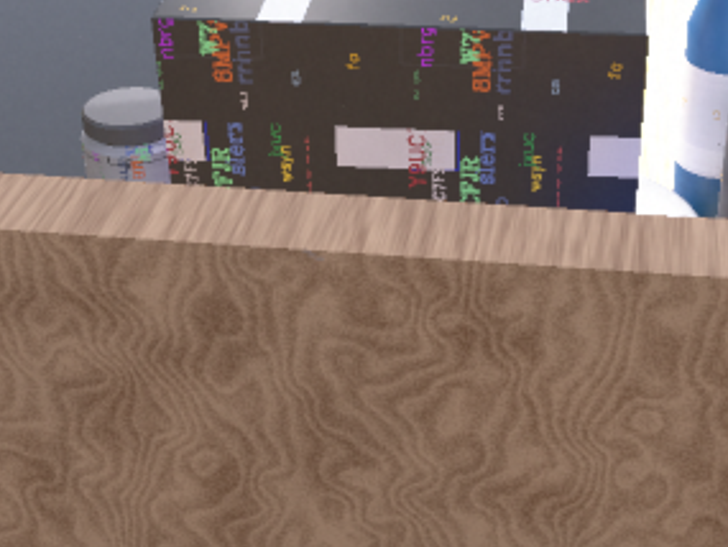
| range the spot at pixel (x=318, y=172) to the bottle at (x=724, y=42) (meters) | 0.45 |
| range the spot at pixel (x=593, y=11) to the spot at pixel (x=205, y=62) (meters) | 0.15 |
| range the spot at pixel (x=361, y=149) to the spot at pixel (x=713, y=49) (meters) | 0.45 |
